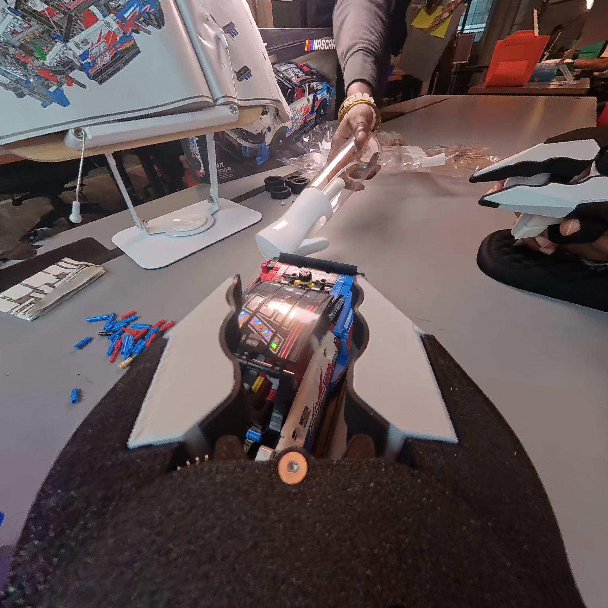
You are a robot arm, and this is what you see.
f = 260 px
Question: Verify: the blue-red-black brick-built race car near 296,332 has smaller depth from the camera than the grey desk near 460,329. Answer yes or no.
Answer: Yes.

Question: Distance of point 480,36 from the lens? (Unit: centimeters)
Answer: About 424.8 centimeters from the camera.

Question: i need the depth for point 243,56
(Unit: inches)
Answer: The camera is 14.5 inches from point 243,56.

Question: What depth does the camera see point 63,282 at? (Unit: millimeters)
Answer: It's roughly 331 millimeters from the lens.

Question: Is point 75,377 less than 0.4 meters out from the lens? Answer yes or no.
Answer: Yes.

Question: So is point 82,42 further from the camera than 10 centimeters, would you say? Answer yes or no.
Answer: Yes.

